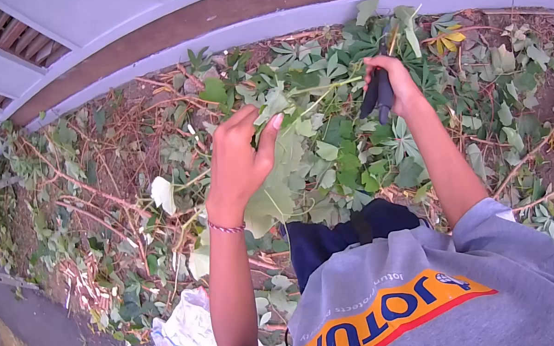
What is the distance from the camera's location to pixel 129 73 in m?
1.585

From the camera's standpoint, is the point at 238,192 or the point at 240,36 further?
the point at 240,36

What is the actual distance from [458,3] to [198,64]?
1.520 meters

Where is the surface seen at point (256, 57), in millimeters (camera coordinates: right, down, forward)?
(-130, -642, 1510)

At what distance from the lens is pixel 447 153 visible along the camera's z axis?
363mm

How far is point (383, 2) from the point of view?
1151 millimetres

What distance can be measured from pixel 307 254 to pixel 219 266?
30.9 cm

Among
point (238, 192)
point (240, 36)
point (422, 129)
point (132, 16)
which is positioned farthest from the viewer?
point (240, 36)

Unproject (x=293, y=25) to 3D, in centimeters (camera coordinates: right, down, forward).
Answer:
(6.2, -77.8, 135.6)

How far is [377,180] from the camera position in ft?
4.379

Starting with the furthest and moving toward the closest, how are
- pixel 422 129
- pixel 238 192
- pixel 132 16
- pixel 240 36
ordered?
pixel 240 36 → pixel 132 16 → pixel 422 129 → pixel 238 192

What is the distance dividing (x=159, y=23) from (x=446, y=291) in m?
1.464

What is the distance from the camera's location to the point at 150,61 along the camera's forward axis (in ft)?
4.832

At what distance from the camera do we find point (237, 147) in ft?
1.020

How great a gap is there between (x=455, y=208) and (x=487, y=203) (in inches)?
2.02

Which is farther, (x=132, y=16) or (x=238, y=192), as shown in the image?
(x=132, y=16)

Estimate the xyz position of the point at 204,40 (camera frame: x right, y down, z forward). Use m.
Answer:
(-0.421, -0.706, 1.392)

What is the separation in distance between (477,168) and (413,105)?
1.096 meters

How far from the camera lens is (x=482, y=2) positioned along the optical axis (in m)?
1.043

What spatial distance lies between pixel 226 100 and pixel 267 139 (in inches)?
47.52

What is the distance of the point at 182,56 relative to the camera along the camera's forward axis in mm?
1458

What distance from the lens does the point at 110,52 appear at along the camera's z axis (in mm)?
1284
